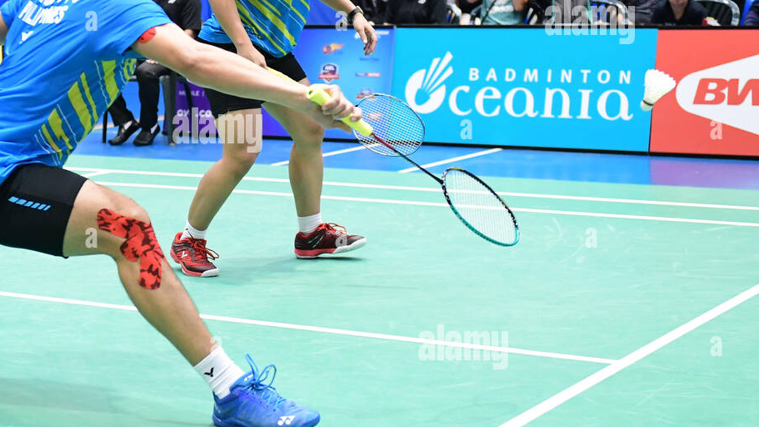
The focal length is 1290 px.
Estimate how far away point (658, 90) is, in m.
9.99
